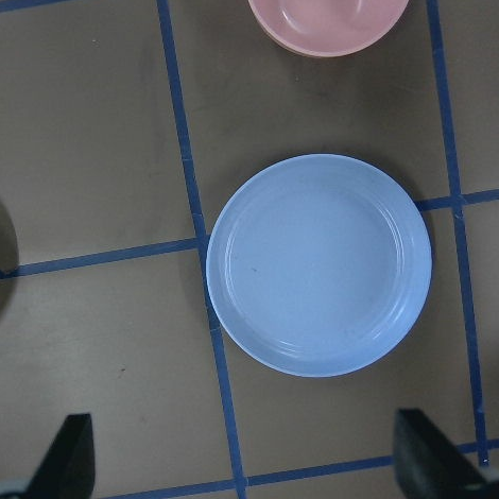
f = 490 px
- The white plate seen at [319, 260] — how wide is it in reality? Roughly is fine.
- 0.20 m
